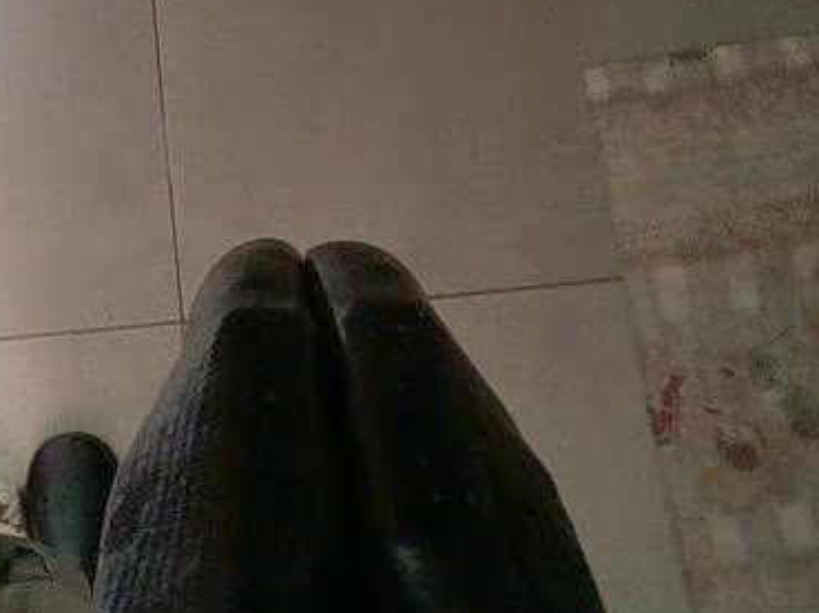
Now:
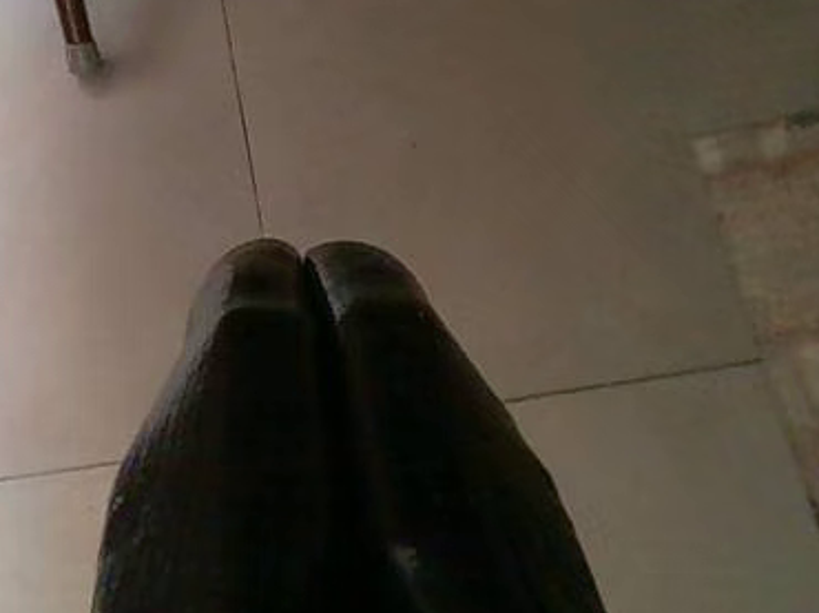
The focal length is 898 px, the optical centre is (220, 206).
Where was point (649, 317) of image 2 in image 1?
[526, 232]
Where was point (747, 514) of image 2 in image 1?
[593, 418]
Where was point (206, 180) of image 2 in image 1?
[113, 67]
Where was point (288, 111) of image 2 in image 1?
[200, 5]
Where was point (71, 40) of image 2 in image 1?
out of view
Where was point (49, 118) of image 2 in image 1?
out of view
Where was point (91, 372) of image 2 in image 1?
out of view
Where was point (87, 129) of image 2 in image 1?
out of view
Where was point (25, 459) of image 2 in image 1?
out of view
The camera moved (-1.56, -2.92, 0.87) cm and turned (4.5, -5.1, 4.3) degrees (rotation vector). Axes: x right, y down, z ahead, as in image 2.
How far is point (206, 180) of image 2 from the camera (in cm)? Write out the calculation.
In image 1: (113, 67)
Lens distortion: small
Corrected for the turn = (113, 67) rotated by (-4.5, 5.1, -4.3) degrees = (187, 144)
Parallax in y = 144 - 180 = -36 px
Pixels from centre = 144 - 206 = -62 px
Depth = (focal length · move down - pixels from centre · move ahead) / parallax = (898 · (-2.92) - (-62) · 0.87) / (-36) = (-2622.16 - (-53.94)) / (-36) = -2568.22 / (-36) = 71.3 cm
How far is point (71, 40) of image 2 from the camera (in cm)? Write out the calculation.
In image 1: out of view, so can't triangulate
Depth ≈ 69.8 cm
